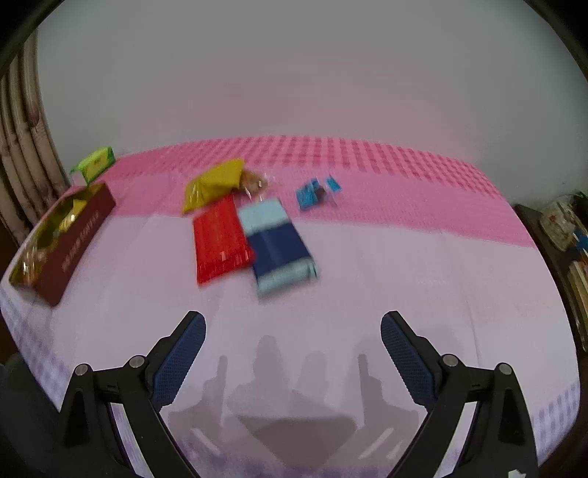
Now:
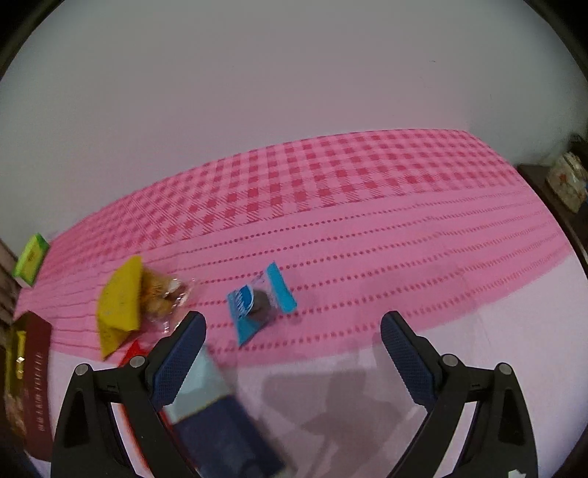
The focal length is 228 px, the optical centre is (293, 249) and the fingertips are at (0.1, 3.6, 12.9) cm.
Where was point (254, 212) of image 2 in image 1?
[317, 164]
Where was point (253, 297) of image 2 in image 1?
[319, 184]
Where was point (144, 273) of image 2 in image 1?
[244, 169]
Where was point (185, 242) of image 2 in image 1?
[269, 168]
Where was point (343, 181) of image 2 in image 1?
[373, 164]
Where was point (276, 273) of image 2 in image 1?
[332, 180]
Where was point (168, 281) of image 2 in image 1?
[261, 175]
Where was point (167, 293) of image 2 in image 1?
[260, 181]
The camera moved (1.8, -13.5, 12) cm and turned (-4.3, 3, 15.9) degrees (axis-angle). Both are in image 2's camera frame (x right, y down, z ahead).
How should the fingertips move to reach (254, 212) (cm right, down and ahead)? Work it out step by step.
In image 1: (317, 164)
Lens distortion: too large to triangulate
Depth by eye ≈ 23.3 cm
Right of the camera ≈ -4.1 cm
Down from the camera ≈ -3.9 cm
From the fingertips = (right, down, depth) - fingertips = (-4.1, -3.9, 23.3) - (0.1, 3.6, 12.9) = (-4.2, -7.5, 10.4) cm
Would the fingertips close on that exact spot? no
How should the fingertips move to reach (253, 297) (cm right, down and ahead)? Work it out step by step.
In image 1: (319, 184)
Lens distortion: small
Corrected for the turn = (319, 184) rotated by (4.3, -3, -15.9) degrees = (286, 162)
Shift in y = 162 - 297 = -135 px
Pixels from centre = 162 - 249 = -87 px
Depth = (focal length × move down - pixels from centre × move ahead) / shift = (228 × (-13.5) - (-87) × 12) / (-135) = (-3078 - (-1044)) / (-135) = -2034 / (-135) = 15.1 cm
Right of the camera = (x - centre x) × depth / focal length = (253 - 293) × 15.1 / 228 = -2.6 cm
Down from the camera = (y - centre y) × depth / focal length = (297 - 249) × 15.1 / 228 = 3.2 cm
From the fingertips = (right, down, depth) - fingertips = (-2.6, 3.2, 15.1) - (0.1, 3.6, 12.9) = (-2.7, -0.4, 2.2) cm
Would the fingertips close on that exact spot? no
